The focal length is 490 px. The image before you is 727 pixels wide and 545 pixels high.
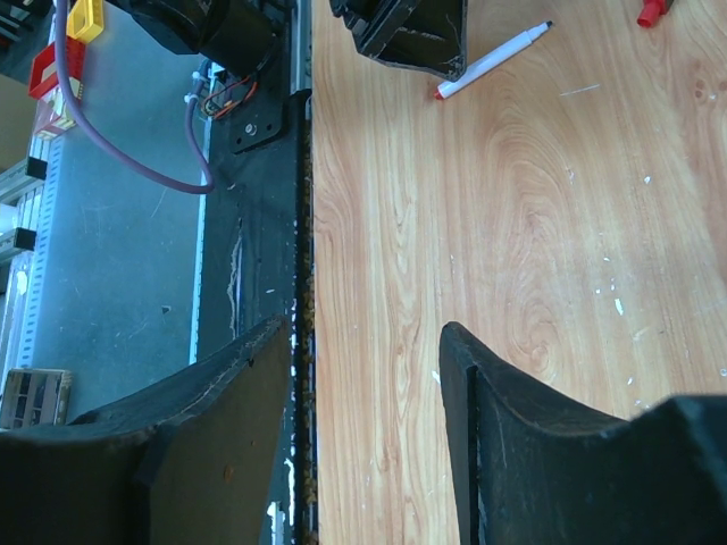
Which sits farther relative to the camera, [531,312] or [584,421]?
[531,312]

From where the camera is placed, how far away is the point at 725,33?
245mm

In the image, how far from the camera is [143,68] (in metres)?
0.62

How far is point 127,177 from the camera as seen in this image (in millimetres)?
589

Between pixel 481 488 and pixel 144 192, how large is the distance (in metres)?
0.56

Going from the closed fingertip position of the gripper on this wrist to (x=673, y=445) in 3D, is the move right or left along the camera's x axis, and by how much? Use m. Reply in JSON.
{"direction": "right", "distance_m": 0.022}

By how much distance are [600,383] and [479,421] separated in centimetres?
20.0

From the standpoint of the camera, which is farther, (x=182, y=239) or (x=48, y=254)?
(x=48, y=254)

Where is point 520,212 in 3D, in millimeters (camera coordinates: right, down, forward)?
(96, -36, 294)

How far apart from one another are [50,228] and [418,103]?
586 mm

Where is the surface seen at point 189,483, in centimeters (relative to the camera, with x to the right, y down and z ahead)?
(-2.6, 3.1, 7.2)

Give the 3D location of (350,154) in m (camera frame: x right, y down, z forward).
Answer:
(-0.010, -0.093, 0.387)

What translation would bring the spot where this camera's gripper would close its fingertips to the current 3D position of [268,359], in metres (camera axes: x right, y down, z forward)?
(-0.023, 0.004, -0.028)

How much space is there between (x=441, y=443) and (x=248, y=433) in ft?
0.71

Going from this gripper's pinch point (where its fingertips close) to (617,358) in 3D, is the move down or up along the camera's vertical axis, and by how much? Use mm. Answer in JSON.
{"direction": "down", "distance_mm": 27}

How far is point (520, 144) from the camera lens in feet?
0.99

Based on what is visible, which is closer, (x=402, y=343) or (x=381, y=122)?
(x=402, y=343)

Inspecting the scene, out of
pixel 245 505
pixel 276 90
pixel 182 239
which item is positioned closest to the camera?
pixel 245 505

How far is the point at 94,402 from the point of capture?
20.98 inches

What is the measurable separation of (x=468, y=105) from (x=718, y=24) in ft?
0.47

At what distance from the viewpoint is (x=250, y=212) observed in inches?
17.38

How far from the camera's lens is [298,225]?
408 millimetres

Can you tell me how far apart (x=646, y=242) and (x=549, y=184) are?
0.07 m

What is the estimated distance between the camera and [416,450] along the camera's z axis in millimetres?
304

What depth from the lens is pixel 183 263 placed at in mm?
485

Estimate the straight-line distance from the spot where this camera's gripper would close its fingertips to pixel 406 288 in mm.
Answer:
185

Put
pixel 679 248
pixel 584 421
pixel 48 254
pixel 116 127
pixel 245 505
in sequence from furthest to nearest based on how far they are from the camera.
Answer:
pixel 48 254
pixel 116 127
pixel 679 248
pixel 245 505
pixel 584 421
